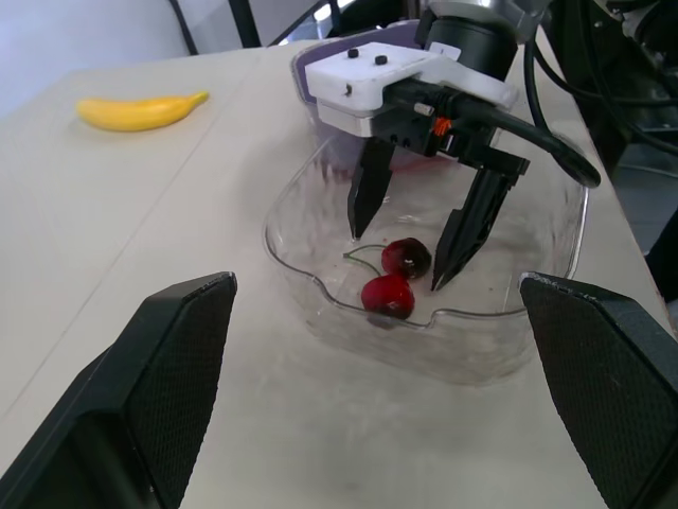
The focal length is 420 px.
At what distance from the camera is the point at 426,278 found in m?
0.273

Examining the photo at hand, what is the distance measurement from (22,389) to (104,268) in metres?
0.106

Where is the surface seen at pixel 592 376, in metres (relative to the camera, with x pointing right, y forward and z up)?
(0.045, 0.072, -0.022)

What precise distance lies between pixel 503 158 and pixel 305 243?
15.0 centimetres

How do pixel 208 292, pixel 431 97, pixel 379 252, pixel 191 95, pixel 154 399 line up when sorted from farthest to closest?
1. pixel 191 95
2. pixel 379 252
3. pixel 431 97
4. pixel 208 292
5. pixel 154 399

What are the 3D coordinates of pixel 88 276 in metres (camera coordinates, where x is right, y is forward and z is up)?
(-0.206, 0.338, -0.018)

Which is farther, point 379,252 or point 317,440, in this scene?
point 379,252

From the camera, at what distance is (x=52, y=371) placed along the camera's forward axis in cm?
27.7

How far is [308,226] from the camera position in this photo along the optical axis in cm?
31.2

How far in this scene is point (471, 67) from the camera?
0.201 meters

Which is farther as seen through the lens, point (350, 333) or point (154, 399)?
point (350, 333)

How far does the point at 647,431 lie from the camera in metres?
0.060

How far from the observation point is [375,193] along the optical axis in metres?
0.280

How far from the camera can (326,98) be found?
0.581 feet

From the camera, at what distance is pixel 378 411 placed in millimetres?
221

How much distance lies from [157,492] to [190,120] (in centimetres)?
51.9

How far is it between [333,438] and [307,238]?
0.464ft

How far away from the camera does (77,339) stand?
293 mm

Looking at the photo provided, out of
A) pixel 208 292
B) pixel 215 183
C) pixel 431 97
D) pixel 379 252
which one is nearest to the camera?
pixel 208 292

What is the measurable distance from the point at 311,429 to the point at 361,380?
0.038 meters

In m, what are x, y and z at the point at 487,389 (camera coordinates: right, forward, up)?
(0.078, 0.219, -0.072)

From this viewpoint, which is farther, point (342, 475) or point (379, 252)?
point (379, 252)

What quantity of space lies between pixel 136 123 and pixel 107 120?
43 mm
